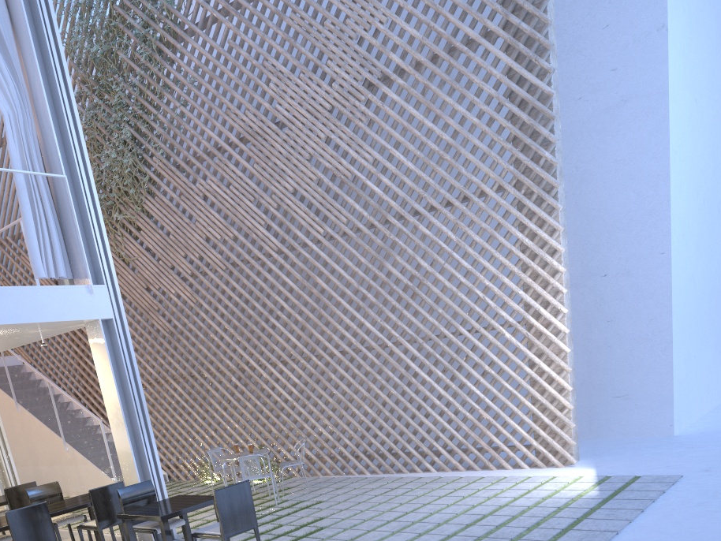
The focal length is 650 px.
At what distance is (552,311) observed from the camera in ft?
13.7

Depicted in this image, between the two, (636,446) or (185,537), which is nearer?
(185,537)

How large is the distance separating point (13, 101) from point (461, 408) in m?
2.90

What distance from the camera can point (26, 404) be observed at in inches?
245

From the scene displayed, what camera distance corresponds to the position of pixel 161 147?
19.2ft

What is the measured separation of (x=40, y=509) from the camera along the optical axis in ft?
9.39

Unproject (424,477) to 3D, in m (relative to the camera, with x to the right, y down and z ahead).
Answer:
(0.44, 1.31, 4.25)

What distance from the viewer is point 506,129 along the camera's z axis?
5.45 metres

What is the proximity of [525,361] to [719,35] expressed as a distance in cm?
323

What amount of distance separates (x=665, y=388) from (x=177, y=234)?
153 inches

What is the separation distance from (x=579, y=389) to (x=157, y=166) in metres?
3.69

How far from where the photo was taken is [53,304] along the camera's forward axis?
3.34m

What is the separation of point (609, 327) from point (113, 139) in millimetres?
4150

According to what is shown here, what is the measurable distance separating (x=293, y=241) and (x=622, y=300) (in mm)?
2354

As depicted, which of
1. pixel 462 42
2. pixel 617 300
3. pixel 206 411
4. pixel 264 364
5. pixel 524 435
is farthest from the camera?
pixel 206 411

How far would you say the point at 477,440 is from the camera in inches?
168

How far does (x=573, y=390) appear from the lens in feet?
13.5

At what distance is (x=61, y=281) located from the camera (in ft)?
12.1

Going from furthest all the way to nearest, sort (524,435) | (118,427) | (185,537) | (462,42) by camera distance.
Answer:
(462,42) → (524,435) → (118,427) → (185,537)

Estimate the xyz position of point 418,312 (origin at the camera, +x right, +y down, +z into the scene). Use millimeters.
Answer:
(389, 269, 4613)

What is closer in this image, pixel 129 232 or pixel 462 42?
pixel 462 42

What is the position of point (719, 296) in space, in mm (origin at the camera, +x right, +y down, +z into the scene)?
(2977, 215, 5774)

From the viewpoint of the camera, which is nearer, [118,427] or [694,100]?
[118,427]
